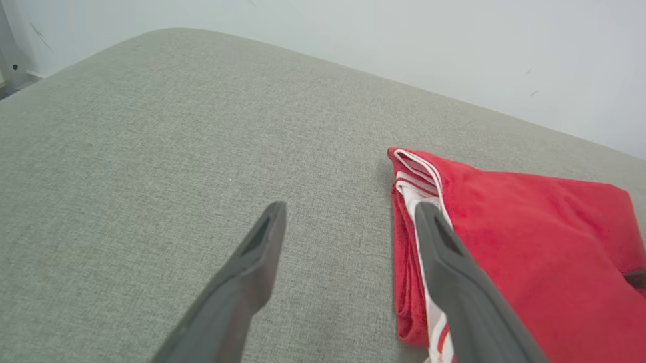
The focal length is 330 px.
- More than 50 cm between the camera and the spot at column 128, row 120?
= no
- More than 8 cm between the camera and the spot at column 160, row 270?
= yes
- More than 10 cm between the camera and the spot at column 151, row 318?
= yes
